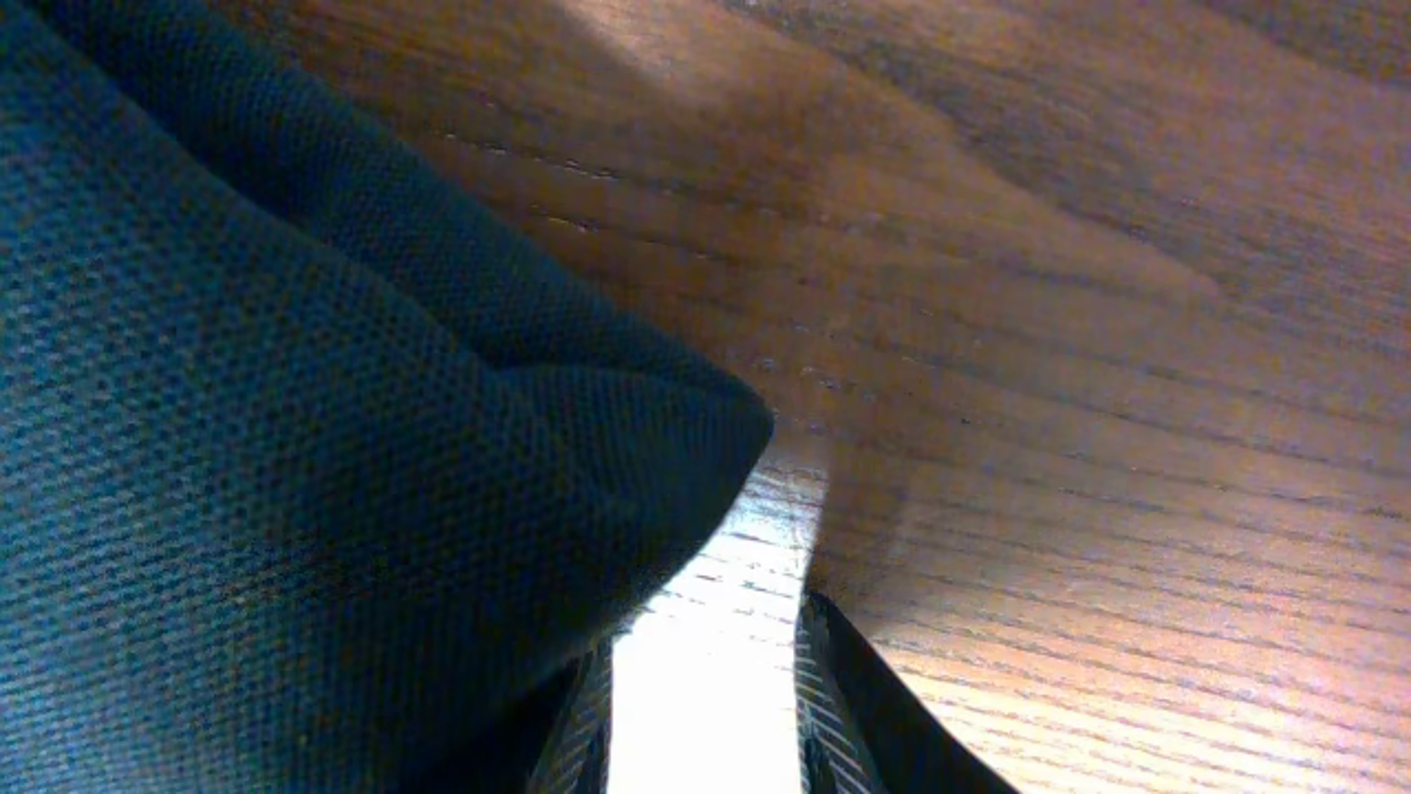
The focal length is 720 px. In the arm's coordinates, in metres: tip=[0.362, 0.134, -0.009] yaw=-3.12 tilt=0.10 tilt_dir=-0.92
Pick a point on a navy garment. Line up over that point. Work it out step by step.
Navy garment: at (369, 462)
Where the gripper would land: (699, 634)
Offset right in the image: about -0.023 m
Offset up in the image: about 0.043 m
Image right, in the arm's axes = (cos(yaw), sin(yaw)) = (cos(-3.12), sin(-3.12)) = (-1.000, -0.022)
Image up, in the arm's axes = (-sin(yaw), cos(yaw)) = (0.022, -1.000)
Move = offset right * image right + offset up * image up = -0.023 * (-1.000, -0.022) + 0.043 * (0.022, -1.000) = (0.024, -0.042) m
New position = tip + move = (0.362, 0.134) + (0.024, -0.042) = (0.386, 0.092) m
Length of the move = sqrt(0.024^2 + (-0.042)^2) = 0.048 m
Lined up before moving (within 0.02 m)? 0.048 >= 0.02, so no
